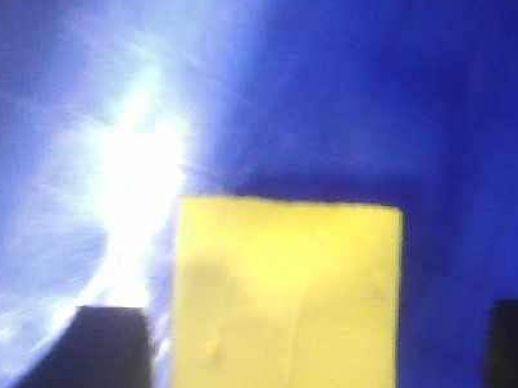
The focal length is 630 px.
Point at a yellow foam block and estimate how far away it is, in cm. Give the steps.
Pixel: (286, 287)
Edges: (174, 314), (395, 327)
Apparent size = √((395 − 174)² + (327 − 314)²) = 221 px
Actual size ≈ 5.5 cm
Depth = focal length × actual size / apparent size = 630 × 5.5 / 221 = 15.7 cm
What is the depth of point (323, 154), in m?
0.211
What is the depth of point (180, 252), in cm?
15.9
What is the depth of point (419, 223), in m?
0.209
